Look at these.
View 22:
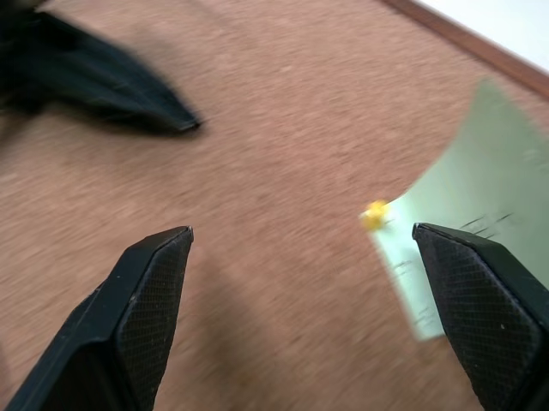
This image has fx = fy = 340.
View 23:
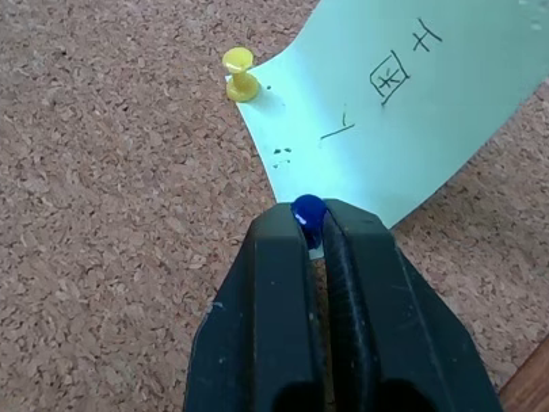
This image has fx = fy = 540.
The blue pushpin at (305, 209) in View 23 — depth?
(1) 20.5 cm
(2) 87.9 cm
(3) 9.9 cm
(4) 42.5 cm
(3)
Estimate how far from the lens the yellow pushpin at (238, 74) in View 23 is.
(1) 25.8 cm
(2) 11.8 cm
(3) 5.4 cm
(2)
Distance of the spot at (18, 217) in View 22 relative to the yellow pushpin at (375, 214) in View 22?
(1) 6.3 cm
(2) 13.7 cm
(2)
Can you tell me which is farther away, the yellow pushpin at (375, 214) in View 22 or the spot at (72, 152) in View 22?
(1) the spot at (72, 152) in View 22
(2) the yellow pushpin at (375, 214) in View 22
(1)
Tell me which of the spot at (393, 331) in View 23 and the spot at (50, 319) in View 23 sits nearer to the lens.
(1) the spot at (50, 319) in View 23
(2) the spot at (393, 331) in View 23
(2)
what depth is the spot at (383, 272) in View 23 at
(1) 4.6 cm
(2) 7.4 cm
(2)
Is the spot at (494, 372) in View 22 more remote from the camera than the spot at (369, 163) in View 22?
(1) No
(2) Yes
(1)
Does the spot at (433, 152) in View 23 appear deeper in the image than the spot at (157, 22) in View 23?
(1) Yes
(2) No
(2)
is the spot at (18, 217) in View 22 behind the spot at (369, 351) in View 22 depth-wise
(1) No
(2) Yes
(2)
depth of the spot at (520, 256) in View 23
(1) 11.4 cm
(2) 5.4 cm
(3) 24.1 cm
(1)
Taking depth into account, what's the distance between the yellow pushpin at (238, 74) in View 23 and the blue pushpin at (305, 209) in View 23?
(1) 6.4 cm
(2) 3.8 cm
(2)
